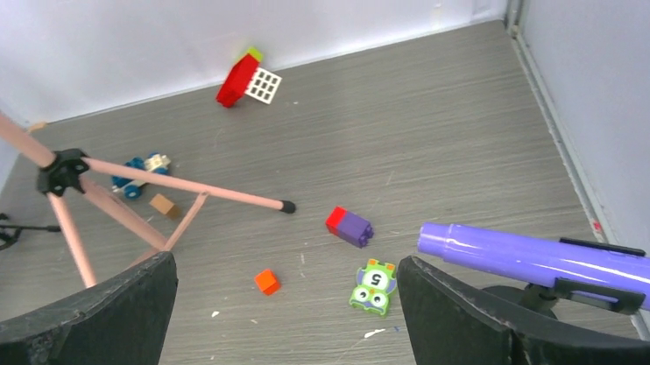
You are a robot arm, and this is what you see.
Panning a tight window horizontally from the purple microphone toward the orange cube at (265, 279): is that a pan to the right or left?
Left

Which one, the purple microphone or the orange cube at (265, 279), is not the leftmost of the two?
The purple microphone

A robot must reject the incorrect claim about distance to the camera. Which does it reject: the purple microphone is nearer or the orange cube at (265, 279) is nearer?
The orange cube is nearer

